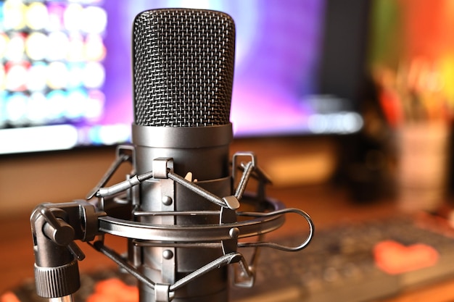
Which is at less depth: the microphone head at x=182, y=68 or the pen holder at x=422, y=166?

microphone head

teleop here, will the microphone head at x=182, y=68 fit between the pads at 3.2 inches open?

Yes.

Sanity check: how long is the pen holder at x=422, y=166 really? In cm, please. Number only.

9.4

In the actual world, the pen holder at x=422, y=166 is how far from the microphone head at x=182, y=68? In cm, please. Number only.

48.1

